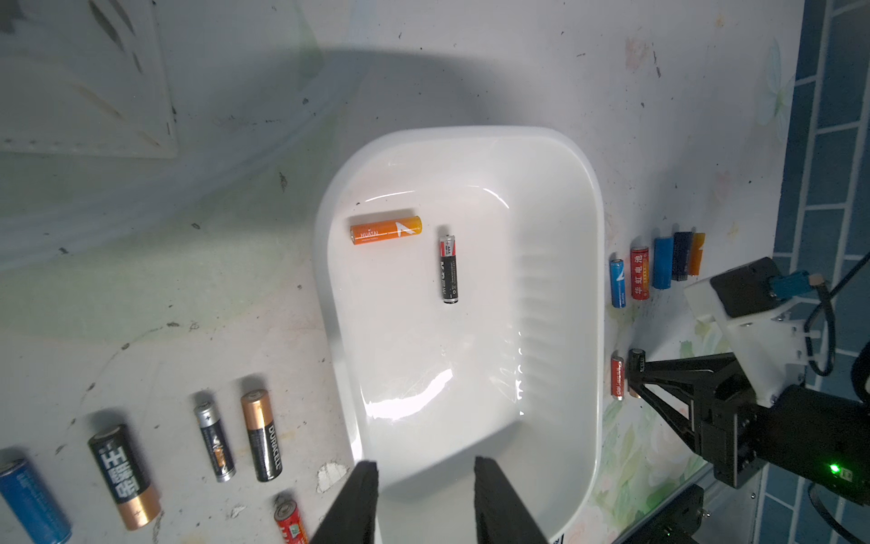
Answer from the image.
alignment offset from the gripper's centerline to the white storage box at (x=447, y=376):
15 mm right, 66 mm down
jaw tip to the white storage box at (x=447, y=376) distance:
128 mm
